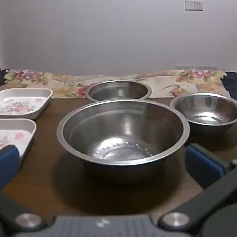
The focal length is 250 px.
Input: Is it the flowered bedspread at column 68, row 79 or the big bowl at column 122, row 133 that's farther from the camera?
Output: The flowered bedspread
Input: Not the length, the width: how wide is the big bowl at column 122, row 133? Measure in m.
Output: ~0.148 metres
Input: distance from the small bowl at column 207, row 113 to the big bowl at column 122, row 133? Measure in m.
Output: ~0.173 metres
